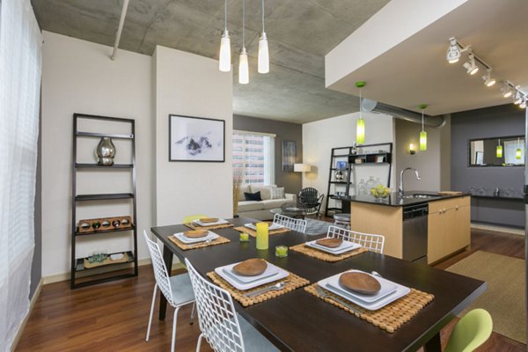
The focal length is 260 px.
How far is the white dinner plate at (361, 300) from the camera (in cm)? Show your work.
Opposite edges: (317, 282), (410, 290)
Real span ≈ 36.0 cm
Span in the image = √((410 − 317)² + (290 − 282)²) = 93 px
Depth = focal length × real span / span in the image = 260 × 36.0 / 93 = 100.6 cm
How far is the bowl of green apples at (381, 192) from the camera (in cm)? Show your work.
Opposite edges: (370, 191), (390, 191)
Real span ≈ 26.4 cm
Span in the image = 390 − 370 = 20 px
Depth = focal length × real span / span in the image = 260 × 26.4 / 20 = 343.2 cm
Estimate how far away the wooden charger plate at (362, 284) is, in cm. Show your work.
Opposite edges: (339, 277), (380, 288)
Real span ≈ 17.2 cm
Span in the image = √((380 − 339)² + (288 − 277)²) = 42 px
Depth = focal length × real span / span in the image = 260 × 17.2 / 42 = 106.5 cm
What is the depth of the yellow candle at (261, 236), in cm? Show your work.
Opposite edges: (262, 221), (262, 250)
Real span ≈ 18.2 cm
Span in the image = 250 − 221 = 29 px
Depth = focal length × real span / span in the image = 260 × 18.2 / 29 = 163.2 cm
